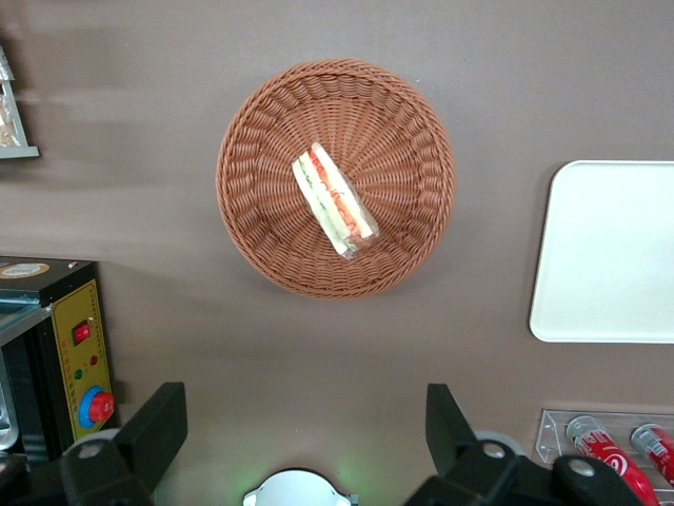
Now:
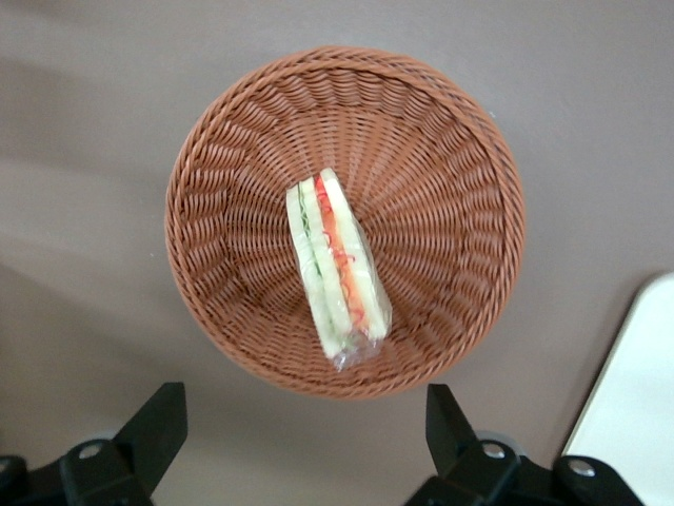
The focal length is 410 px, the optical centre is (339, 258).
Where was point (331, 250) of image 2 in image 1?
[328, 192]
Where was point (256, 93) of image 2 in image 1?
[259, 104]
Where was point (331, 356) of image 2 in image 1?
[342, 253]
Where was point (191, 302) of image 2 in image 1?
[245, 252]
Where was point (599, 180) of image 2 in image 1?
[503, 108]
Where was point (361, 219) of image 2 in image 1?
[346, 172]
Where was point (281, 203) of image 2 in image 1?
[290, 174]
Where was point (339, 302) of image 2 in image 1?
[339, 220]
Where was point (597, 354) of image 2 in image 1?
[536, 232]
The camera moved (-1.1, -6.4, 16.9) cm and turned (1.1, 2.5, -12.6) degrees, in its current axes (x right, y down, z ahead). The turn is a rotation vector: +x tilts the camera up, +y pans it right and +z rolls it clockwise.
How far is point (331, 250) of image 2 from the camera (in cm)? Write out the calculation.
In image 1: (328, 192)
Lens distortion: small
Without the rotation = (328, 192) rotated by (-1.1, -2.5, 12.6) degrees = (324, 197)
Disparity in y = 197 − 250 = -53 px
Pixels from centre = 197 − 258 = -61 px
Depth = (focal length × move down − pixels from centre × move ahead) ÷ disparity = (410 × (-6.4) − (-61) × 16.9) ÷ (-53) = (-2624 − (-1030.9)) ÷ (-53) = -1593.1 ÷ (-53) = 30.1 cm
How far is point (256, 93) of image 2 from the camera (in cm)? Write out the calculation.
In image 1: (259, 104)
Lens distortion: small
Without the rotation = (259, 104) rotated by (-1.1, -2.5, 12.6) degrees = (276, 96)
Disparity in x = 276 − 256 = 20 px
Pixels from centre = 276 − 339 = -63 px
Depth = (focal length × move right − pixels from centre × move ahead) ÷ disparity = (410 × (-1.1) − (-63) × 16.9) ÷ 20 = (-451 − (-1064.7)) ÷ 20 = 613.7 ÷ 20 = 30.7 cm
